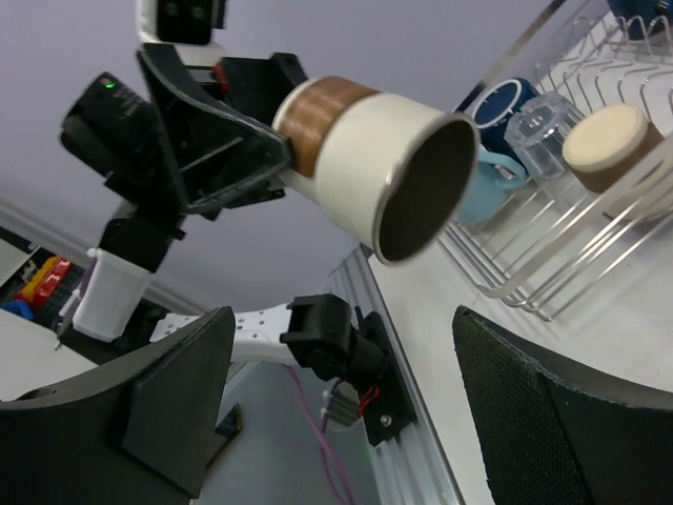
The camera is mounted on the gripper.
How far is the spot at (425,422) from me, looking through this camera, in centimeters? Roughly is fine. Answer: Maybe 46 centimeters.
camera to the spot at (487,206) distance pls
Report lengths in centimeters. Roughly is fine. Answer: Maybe 52 centimeters.
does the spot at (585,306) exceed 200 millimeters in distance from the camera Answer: Yep.
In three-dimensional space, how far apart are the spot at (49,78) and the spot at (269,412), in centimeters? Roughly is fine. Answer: Straight line: 63 centimeters.
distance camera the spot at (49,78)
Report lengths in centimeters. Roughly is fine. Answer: Maybe 59 centimeters.
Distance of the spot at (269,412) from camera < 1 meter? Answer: Yep.
